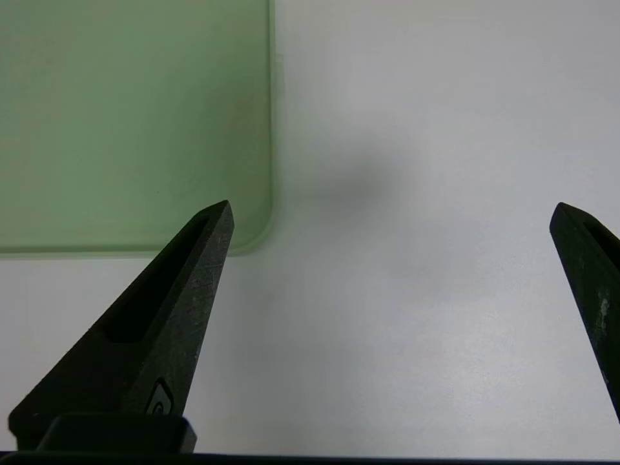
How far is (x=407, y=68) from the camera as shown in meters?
0.29

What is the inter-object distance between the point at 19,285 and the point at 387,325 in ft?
0.88

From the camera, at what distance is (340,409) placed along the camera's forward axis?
0.29 m

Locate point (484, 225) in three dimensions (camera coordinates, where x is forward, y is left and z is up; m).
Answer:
(0.275, -0.119, 0.005)

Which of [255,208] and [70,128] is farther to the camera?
[70,128]

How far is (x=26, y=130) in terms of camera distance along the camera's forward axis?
325mm

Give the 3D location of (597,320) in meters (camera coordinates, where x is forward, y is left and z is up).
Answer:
(0.088, -0.065, -0.020)

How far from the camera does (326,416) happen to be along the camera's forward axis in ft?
0.95

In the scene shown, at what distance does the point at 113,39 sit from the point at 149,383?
315 millimetres

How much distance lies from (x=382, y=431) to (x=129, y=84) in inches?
11.92

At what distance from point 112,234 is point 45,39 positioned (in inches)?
5.95

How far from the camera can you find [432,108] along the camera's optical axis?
283 mm

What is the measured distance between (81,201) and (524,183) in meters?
0.31

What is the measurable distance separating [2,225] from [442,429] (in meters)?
0.34

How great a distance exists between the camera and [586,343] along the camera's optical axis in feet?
0.86

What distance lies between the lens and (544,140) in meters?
0.27

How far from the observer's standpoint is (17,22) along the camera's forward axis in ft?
1.07

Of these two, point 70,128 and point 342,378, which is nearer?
point 342,378

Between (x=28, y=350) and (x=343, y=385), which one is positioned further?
(x=28, y=350)

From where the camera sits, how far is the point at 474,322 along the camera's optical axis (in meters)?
0.27

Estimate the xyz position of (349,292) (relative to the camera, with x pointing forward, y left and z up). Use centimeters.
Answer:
(28.8, -2.8, -4.2)
